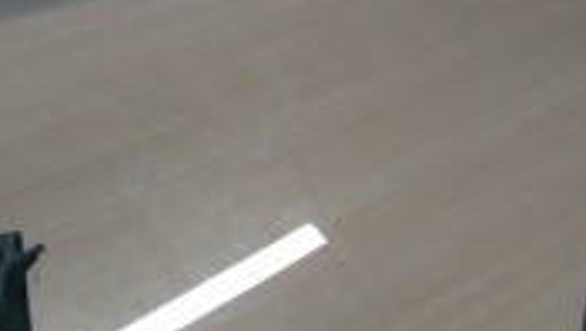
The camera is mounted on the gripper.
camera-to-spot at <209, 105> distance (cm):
19.8
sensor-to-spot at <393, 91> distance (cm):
22.6
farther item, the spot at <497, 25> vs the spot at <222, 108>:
spot at <497, 25>
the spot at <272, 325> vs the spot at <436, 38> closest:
spot at <272, 325>
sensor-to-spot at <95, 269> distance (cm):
15.6
